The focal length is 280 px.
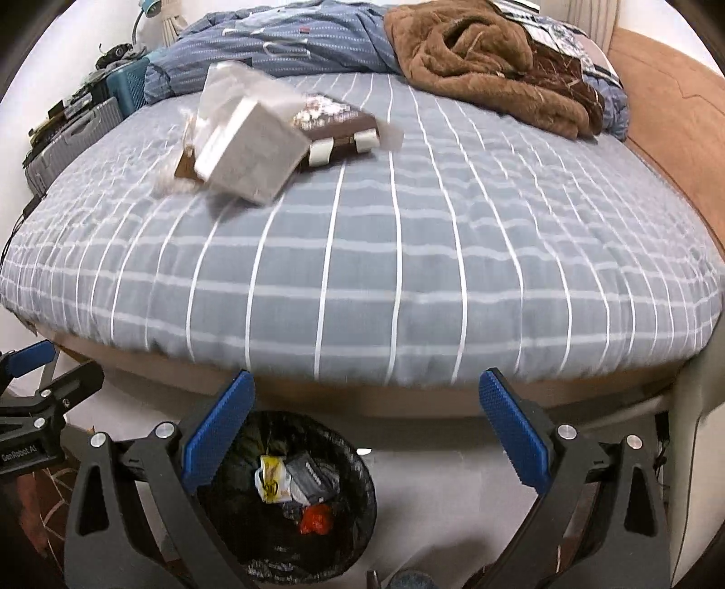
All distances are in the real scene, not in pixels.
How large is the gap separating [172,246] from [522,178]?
387 mm

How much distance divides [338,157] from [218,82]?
14.9cm

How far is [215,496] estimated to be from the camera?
0.319m

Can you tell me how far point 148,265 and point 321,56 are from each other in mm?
838

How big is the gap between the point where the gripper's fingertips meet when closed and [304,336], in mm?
66

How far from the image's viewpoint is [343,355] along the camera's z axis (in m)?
0.181

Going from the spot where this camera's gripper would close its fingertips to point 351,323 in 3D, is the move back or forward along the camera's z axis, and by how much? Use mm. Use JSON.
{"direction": "forward", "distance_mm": 51}

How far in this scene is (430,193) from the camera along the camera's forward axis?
24.1 centimetres

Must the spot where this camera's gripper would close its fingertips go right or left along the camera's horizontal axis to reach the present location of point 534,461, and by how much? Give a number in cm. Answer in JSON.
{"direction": "right", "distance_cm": 4.5}

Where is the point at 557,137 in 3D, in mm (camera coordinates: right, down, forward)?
(415, -349, 440)

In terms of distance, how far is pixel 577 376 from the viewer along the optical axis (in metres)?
0.190

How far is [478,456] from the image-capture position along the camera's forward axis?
554mm

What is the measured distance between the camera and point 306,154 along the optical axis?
0.789ft

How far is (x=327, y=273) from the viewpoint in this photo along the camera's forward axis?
18.5 centimetres

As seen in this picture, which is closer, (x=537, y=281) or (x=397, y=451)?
(x=537, y=281)

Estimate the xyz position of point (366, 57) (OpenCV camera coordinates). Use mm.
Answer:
(-8, -737, 634)

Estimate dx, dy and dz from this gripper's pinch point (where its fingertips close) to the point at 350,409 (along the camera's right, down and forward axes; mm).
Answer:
(-26, 111, 210)

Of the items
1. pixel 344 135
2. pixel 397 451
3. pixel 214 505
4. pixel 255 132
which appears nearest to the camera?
pixel 255 132

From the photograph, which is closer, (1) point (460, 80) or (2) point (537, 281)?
(2) point (537, 281)

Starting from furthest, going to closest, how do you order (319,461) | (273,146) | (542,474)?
1. (319,461)
2. (273,146)
3. (542,474)

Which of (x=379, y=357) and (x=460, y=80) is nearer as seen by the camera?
(x=379, y=357)

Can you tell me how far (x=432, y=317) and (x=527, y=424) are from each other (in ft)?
0.383

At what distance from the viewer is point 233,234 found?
0.641 feet

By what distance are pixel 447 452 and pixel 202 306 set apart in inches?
23.98

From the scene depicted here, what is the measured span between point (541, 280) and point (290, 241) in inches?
7.62

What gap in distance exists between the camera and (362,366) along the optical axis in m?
0.184

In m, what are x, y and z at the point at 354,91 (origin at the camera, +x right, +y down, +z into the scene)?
(-0.034, -0.469, 0.519)
